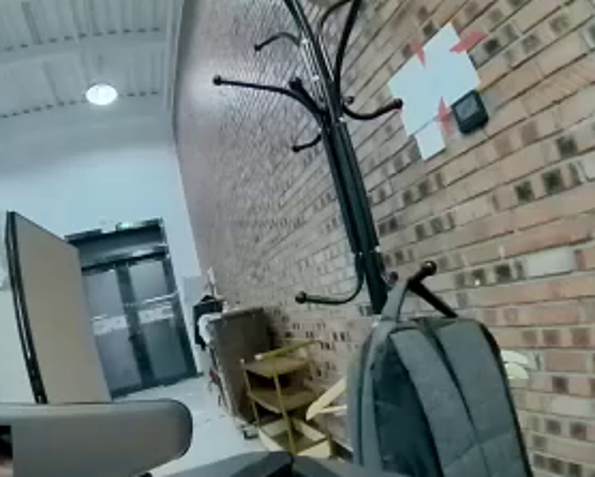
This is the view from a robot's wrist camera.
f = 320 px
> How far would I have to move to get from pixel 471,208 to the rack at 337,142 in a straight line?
0.48 meters.
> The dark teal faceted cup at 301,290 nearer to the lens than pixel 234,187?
Not visible.
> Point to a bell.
Bell not found.
